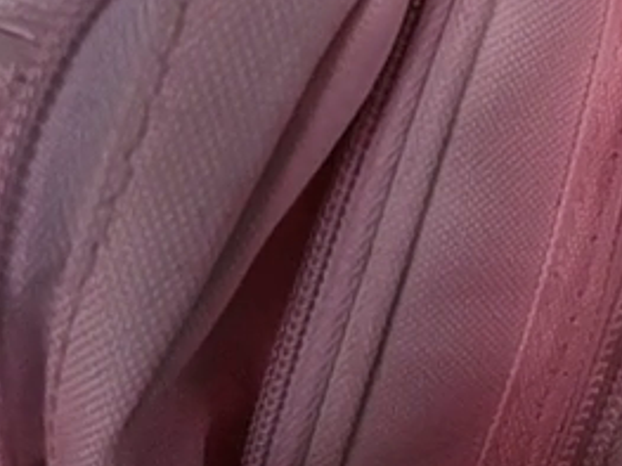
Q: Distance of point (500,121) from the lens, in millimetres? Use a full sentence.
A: The distance between the lens and point (500,121) is 117 millimetres.
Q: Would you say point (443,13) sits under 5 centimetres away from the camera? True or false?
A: False.
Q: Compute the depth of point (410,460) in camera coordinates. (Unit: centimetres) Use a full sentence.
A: In this image, the depth of point (410,460) is roughly 11.4 centimetres.
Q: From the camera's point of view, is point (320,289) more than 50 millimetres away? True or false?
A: True.
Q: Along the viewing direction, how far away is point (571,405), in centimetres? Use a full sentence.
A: Along the camera's viewing axis, point (571,405) is 12.4 centimetres out.
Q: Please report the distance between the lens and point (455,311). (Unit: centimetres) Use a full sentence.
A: Point (455,311) is at a depth of 11.6 centimetres.
